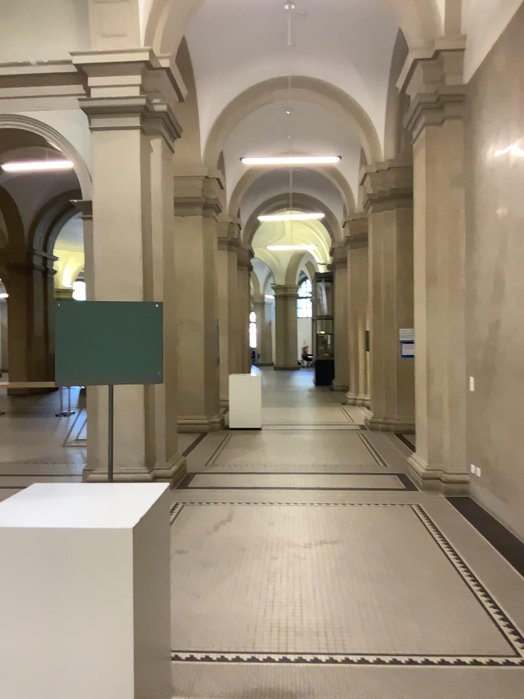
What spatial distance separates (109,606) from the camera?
196 centimetres

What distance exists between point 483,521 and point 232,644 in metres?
2.76

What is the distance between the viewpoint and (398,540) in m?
4.55

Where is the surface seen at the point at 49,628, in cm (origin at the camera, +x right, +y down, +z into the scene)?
(-72, 97, 197)

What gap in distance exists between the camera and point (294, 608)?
3.45 meters

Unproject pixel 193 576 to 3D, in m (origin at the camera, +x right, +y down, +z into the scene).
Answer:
(-0.45, 1.58, 3.92)

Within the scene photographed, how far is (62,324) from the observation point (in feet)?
9.03

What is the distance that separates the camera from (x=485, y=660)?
2855mm

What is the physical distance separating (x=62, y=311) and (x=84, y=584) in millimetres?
1291

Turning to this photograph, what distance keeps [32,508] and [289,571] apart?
2.37m

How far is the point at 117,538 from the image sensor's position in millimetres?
1974

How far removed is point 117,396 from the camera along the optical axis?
9.25ft

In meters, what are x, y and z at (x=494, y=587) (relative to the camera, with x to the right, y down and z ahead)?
(1.49, 1.57, 3.71)

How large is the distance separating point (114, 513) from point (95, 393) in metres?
0.82

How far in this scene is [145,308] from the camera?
2871 millimetres

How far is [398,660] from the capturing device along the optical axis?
287 cm
